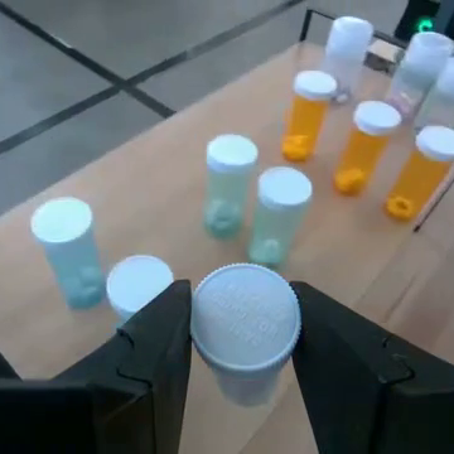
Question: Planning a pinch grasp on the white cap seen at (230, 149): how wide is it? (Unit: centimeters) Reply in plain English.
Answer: It measures about 2.6 cm.

